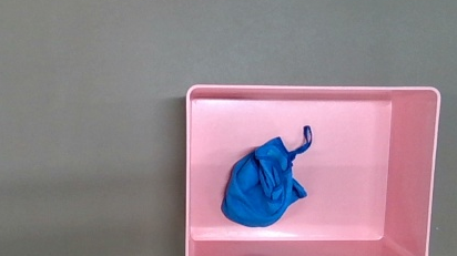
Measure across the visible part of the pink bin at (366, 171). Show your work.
Physical size ~ 33.4 cm
Opposite edges: (186, 178), (433, 178)
Apparent size = 433 - 186 = 247 px
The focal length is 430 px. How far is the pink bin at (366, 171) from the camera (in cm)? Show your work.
Depth = focal length * physical size / apparent size = 430 * 33.4 / 247 = 58.1 cm
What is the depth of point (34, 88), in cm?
62.4
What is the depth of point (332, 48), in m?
0.619
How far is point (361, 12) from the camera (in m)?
0.613
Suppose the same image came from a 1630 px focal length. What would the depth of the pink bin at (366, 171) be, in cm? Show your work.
Depth = focal length * physical size / apparent size = 1630 * 33.4 / 247 = 220.4 cm
